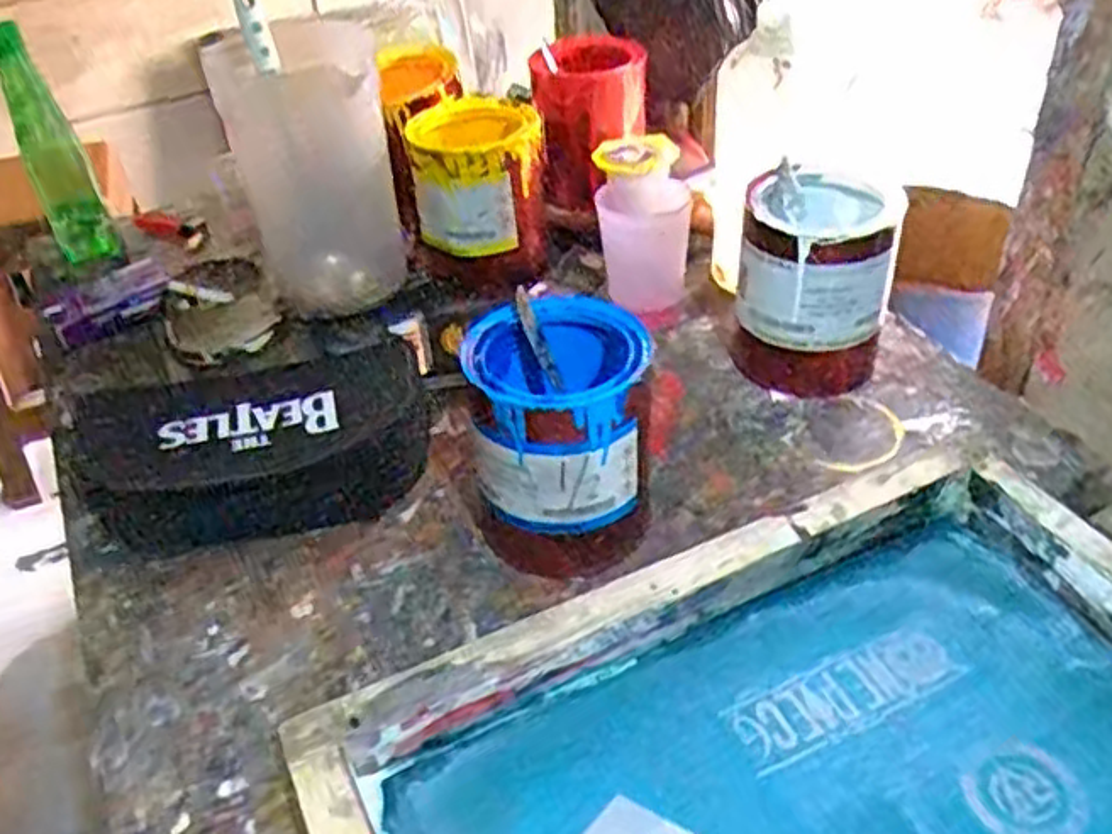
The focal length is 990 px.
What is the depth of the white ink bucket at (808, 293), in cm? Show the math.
Edges: (818, 162), (818, 396)
Actual size ≈ 17.4 cm
Size in the image = 396 - 162 = 234 px
Depth = focal length * actual size / size in the image = 990 * 17.4 / 234 = 73.6 cm
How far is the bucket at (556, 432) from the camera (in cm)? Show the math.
Edges: (556, 293), (556, 577)
Actual size ≈ 17.8 cm
Size in the image = 577 - 293 = 284 px
Depth = focal length * actual size / size in the image = 990 * 17.8 / 284 = 62.0 cm
